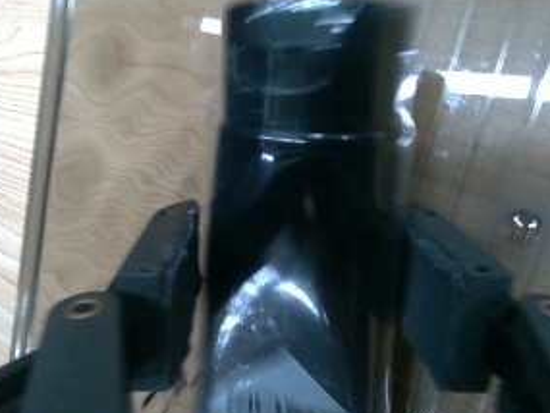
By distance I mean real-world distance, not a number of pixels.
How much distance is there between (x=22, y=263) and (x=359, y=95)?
7.89 inches

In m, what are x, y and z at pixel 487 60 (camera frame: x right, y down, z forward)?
(0.052, -0.036, 0.106)

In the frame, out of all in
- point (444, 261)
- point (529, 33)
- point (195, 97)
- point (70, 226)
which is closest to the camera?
point (444, 261)

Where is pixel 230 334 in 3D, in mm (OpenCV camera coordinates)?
(-9, 25, 82)

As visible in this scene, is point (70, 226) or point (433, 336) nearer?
point (433, 336)

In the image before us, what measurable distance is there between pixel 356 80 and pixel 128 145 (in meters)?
0.120

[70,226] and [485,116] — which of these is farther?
[70,226]

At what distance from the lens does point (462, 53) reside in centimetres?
10.8

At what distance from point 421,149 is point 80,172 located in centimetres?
14.0

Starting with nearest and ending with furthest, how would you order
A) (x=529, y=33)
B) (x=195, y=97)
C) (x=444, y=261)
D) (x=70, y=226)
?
1. (x=444, y=261)
2. (x=529, y=33)
3. (x=195, y=97)
4. (x=70, y=226)

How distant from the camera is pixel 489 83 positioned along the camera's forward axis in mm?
106

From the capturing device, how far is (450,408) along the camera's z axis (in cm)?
11.1

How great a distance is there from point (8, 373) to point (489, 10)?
0.413 feet

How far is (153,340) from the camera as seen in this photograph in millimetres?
73

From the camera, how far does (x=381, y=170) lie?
0.074m

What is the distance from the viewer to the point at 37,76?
188mm

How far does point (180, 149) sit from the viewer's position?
5.88 inches

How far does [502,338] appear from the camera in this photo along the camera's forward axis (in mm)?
68

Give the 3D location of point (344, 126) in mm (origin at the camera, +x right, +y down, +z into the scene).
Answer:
(11, -13, 70)

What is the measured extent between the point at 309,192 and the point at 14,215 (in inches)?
7.48

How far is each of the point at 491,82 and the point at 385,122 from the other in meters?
0.051

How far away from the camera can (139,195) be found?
163 millimetres
